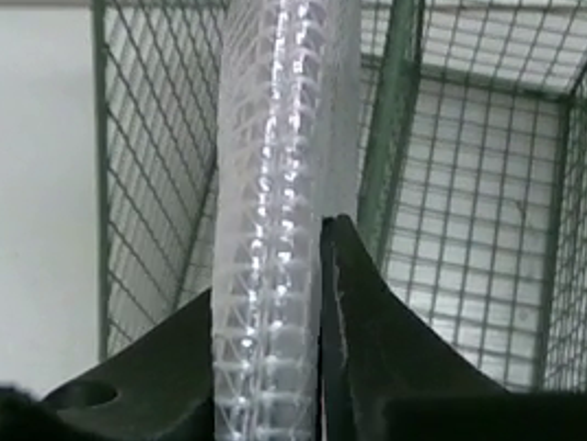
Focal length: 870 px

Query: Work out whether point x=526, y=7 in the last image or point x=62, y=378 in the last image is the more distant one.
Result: point x=526, y=7 in the last image
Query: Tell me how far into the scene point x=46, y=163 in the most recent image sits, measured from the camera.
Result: roughly 450 mm
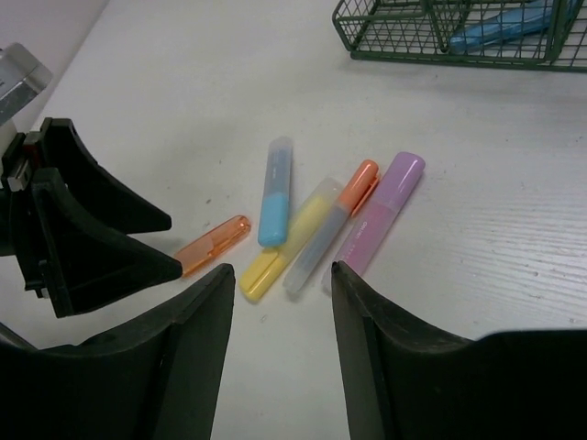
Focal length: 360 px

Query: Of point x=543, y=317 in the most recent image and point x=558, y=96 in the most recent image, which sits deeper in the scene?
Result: point x=558, y=96 in the most recent image
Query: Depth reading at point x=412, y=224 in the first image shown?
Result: roughly 430 mm
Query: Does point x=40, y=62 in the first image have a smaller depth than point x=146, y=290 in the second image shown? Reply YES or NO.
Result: NO
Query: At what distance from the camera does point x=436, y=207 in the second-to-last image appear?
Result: roughly 433 mm
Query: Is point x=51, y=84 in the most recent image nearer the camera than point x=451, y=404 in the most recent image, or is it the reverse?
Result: point x=451, y=404 in the most recent image
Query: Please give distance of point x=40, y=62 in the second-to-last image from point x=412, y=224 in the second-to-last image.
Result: roughly 218 mm
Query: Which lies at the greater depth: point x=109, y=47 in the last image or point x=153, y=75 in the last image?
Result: point x=109, y=47 in the last image
